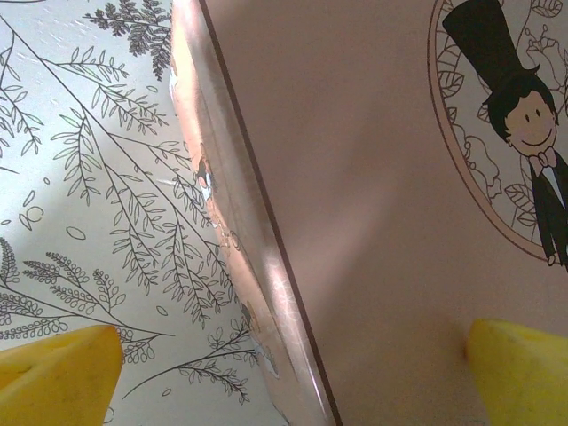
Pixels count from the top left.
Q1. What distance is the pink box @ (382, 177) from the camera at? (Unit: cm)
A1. Around 9.1 centimetres

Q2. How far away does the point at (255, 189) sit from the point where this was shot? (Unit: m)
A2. Around 0.080 metres

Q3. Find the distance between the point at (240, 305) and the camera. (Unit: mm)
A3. Around 157 millimetres

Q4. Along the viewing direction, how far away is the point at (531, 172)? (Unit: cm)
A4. Around 11.1 centimetres

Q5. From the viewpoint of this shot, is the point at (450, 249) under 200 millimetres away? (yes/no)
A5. Yes

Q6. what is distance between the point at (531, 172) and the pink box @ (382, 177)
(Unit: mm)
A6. Around 58 millimetres

